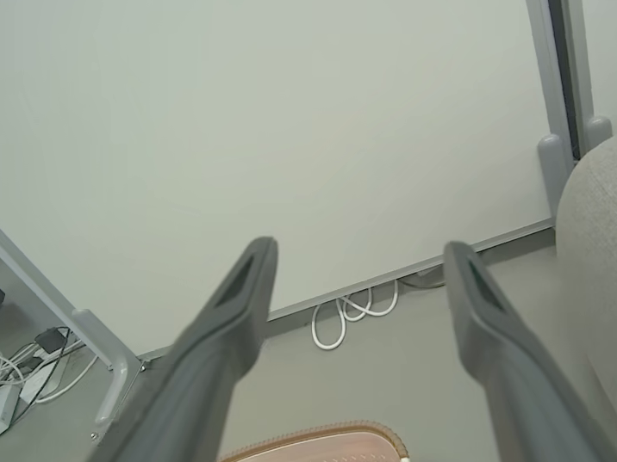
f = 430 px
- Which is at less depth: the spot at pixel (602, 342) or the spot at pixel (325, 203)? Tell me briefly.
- Going with the spot at pixel (602, 342).
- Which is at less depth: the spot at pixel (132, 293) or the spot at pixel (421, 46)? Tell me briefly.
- Going with the spot at pixel (421, 46).
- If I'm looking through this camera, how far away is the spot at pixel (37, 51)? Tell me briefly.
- Depth: 64.7cm.
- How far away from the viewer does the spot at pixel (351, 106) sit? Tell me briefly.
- Approximately 64.3cm.
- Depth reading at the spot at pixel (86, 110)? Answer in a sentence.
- The depth is 68.6cm.
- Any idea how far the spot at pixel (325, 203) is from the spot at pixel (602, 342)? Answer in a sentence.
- I'd say 47.5cm.
